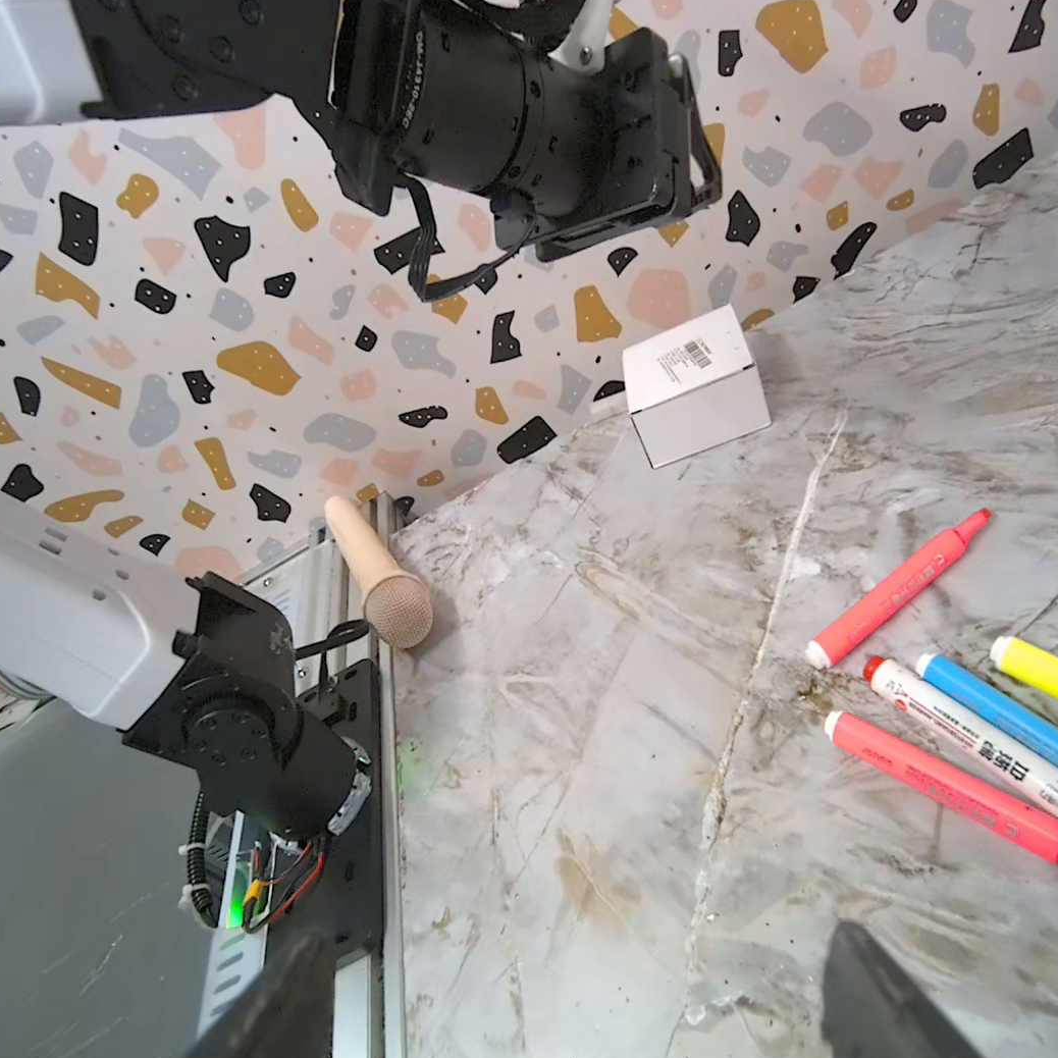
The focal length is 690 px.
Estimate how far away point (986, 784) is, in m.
0.28
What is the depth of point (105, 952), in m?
0.43
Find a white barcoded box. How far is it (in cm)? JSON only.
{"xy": [695, 397], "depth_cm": 47.8}
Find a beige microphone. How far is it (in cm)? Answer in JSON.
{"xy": [381, 589], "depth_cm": 48.4}
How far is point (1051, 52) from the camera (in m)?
0.58
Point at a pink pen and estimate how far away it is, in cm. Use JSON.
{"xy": [899, 589], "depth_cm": 35.3}
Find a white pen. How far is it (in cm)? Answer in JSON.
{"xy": [1013, 768], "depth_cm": 27.4}
